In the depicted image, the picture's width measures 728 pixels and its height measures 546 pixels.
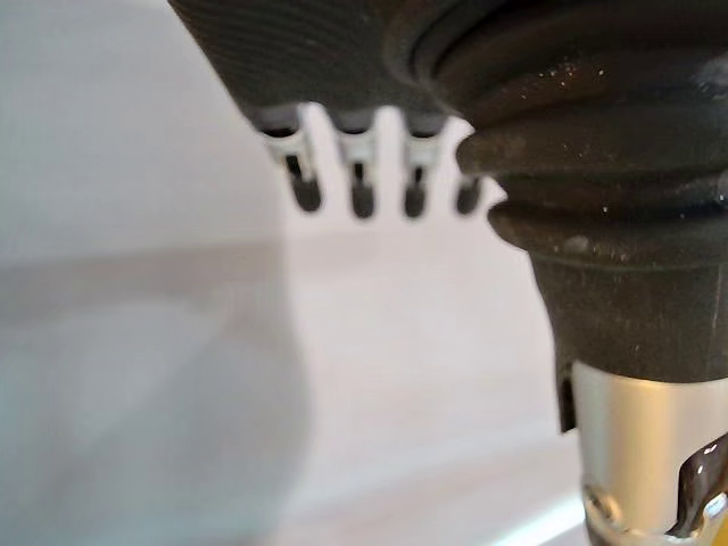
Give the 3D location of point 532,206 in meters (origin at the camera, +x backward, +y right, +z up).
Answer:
(-0.085, 0.039, 0.019)

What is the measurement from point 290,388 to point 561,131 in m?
0.588

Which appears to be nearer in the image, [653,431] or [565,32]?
[565,32]

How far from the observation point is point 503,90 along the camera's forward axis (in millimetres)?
73

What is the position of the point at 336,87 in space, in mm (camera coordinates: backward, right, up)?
(-138, -15, 78)

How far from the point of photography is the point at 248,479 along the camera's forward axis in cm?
53.8

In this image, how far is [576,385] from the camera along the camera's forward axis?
10.8 cm

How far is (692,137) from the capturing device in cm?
5.9

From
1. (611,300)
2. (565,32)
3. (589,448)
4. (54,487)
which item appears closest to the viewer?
(565,32)

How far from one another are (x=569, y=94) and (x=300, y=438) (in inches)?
24.09

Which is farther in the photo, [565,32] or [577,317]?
[577,317]

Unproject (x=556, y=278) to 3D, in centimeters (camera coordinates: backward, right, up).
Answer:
(-9.4, 4.9, 0.1)

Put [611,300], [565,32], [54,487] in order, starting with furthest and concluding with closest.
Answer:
1. [54,487]
2. [611,300]
3. [565,32]

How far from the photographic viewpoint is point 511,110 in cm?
7.4

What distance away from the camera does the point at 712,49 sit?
0.335ft

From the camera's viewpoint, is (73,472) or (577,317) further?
(73,472)

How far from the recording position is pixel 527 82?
2.72 inches

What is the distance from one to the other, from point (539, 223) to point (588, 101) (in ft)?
0.088

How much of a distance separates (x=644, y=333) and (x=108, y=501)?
64.7 centimetres

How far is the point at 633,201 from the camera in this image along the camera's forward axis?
71mm

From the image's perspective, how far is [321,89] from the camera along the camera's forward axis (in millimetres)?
139
